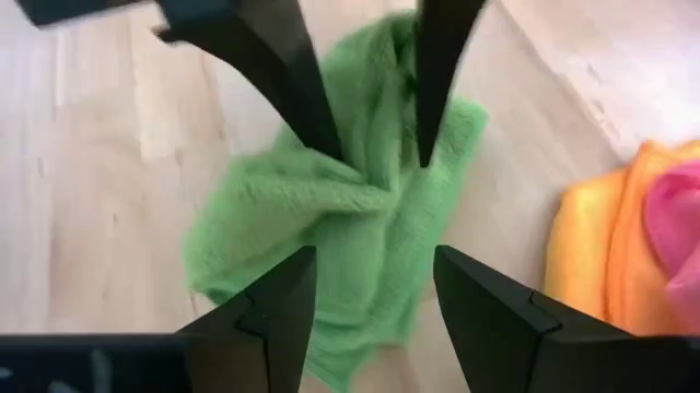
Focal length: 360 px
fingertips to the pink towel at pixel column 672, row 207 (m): 0.132
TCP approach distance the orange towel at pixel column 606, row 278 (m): 0.021
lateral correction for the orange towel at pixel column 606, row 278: right
